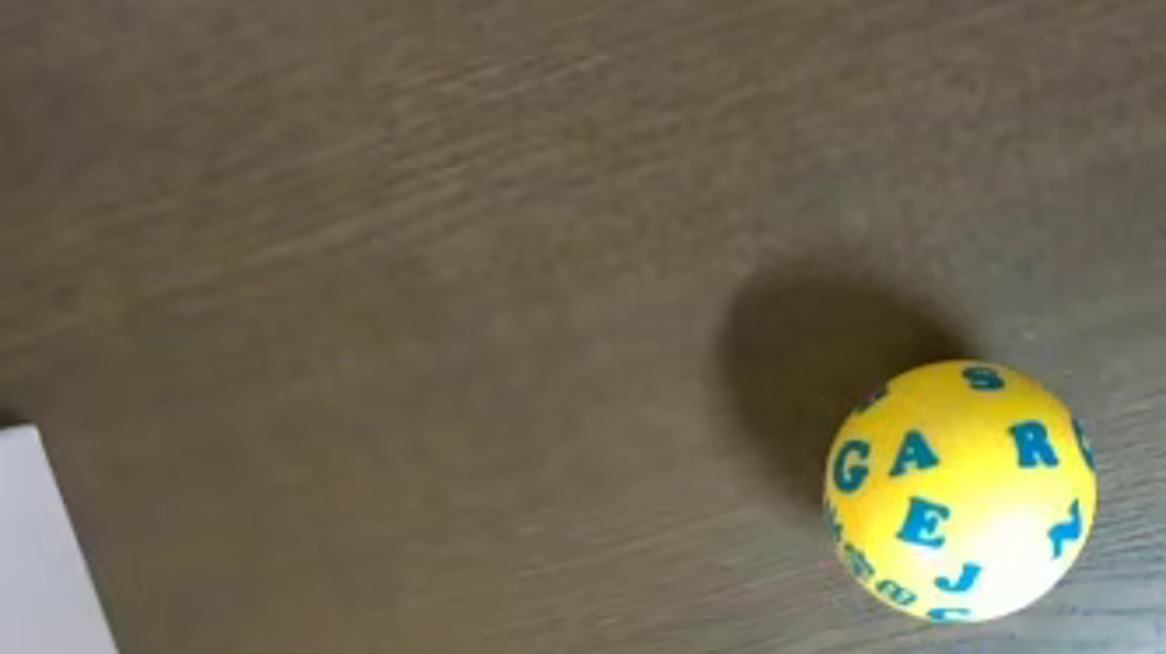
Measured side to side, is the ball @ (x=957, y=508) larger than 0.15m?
No
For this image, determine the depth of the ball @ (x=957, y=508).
0.261m
